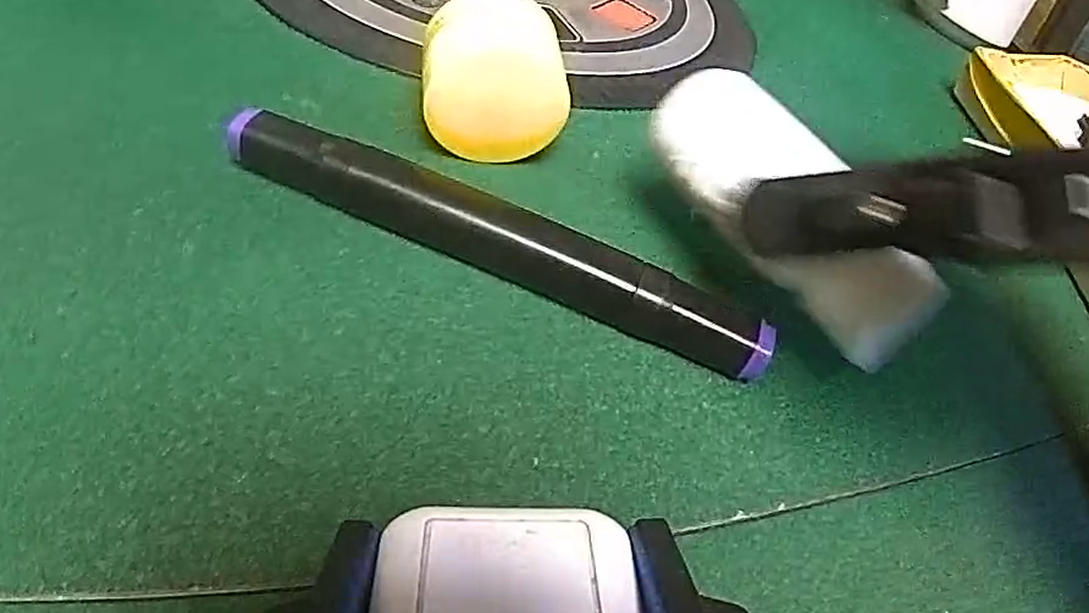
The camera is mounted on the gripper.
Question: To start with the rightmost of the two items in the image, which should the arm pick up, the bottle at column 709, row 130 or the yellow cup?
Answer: the bottle

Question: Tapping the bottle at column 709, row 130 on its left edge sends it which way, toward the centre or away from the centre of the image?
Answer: away from the centre

